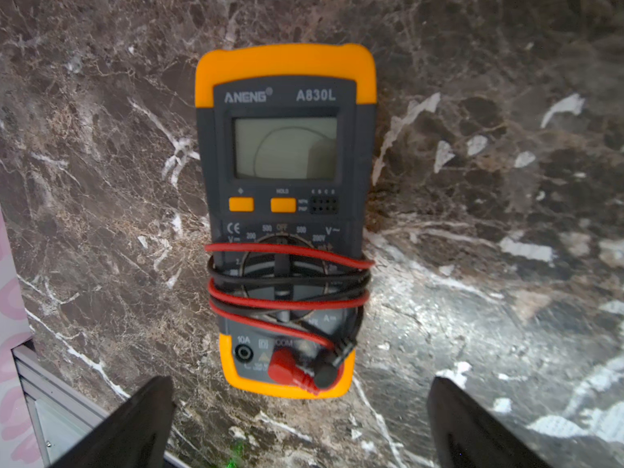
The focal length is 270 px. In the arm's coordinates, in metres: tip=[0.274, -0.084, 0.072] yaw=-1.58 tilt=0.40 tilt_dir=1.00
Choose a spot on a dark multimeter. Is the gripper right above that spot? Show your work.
Dark multimeter: pixel (284, 101)
Spot straight below the gripper: (316, 351)
Error right in the picture ≈ -0.014 m
Error up in the picture ≈ 0.093 m
Picture right, in the arm's axes = (cos(yaw), sin(yaw)) = (cos(-1.58), sin(-1.58)) = (-0.009, -1.000)
Picture up, in the arm's axes = (-sin(yaw), cos(yaw)) = (1.000, -0.009)
Move = error right × picture right + error up × picture up = -0.014 × (-0.009, -1.000) + 0.093 × (1.000, -0.009) = (0.093, 0.013) m
New position = tip + move = (0.274, -0.084) + (0.093, 0.013) = (0.367, -0.071) m
Length of the move = √(0.093² + 0.013²) = 0.094 m
Lined up (within 0.02 m)? 0.094 ≥ 0.02, so no
